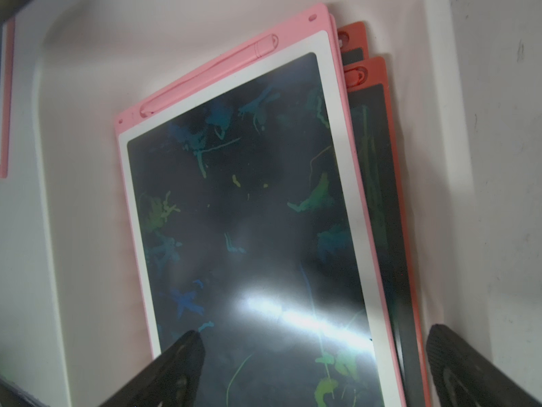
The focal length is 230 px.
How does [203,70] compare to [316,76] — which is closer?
[316,76]

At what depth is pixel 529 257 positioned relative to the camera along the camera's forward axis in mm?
115

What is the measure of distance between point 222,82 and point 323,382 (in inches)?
7.47

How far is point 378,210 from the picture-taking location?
4.86 inches

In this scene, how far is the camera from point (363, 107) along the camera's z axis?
12.1 cm

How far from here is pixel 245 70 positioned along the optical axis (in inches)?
5.62

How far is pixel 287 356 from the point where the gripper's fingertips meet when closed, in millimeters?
71

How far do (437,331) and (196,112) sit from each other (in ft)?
0.553

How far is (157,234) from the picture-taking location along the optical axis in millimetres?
177

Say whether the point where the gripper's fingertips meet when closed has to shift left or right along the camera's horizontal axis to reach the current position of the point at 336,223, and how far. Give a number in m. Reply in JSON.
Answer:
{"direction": "right", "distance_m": 0.029}

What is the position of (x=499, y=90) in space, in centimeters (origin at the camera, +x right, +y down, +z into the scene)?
(12.7, -5.9, 11.7)

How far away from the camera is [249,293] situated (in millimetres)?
154

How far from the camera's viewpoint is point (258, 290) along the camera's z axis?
151 mm

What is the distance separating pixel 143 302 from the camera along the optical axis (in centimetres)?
18.6

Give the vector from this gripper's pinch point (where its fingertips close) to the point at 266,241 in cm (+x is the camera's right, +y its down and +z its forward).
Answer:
(-1.1, -2.9, 5.1)

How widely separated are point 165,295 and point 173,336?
0.030 metres

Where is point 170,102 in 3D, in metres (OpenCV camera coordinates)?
(-0.069, -0.065, 0.166)

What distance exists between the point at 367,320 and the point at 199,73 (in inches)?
7.06

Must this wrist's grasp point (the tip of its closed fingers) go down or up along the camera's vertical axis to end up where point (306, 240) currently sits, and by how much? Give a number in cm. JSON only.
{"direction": "up", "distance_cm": 3.1}

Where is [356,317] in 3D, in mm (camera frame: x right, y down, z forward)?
(51, 63, 132)

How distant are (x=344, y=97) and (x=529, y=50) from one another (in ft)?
0.336

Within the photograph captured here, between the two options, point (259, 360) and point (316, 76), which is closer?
point (316, 76)

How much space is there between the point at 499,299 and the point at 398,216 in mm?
75

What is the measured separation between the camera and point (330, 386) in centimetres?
14.0
